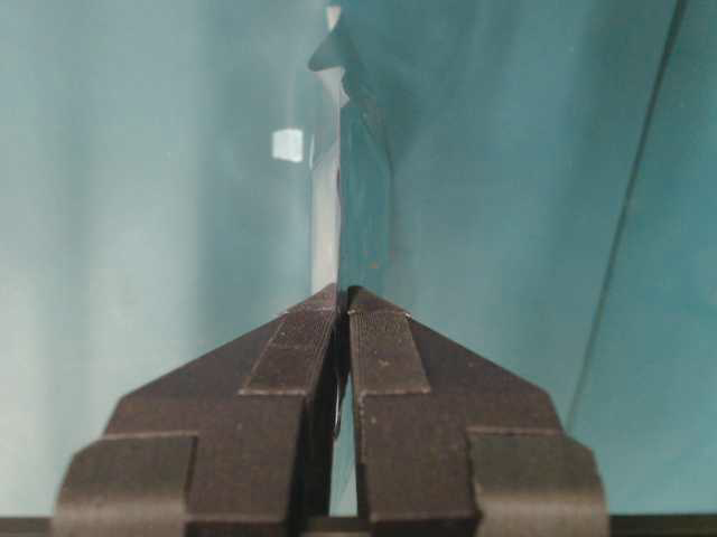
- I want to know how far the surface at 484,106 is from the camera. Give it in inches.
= 11.5
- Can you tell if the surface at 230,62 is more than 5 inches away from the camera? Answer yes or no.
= Yes.
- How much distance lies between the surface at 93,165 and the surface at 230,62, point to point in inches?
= 2.6
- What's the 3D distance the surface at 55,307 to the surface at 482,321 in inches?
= 7.4
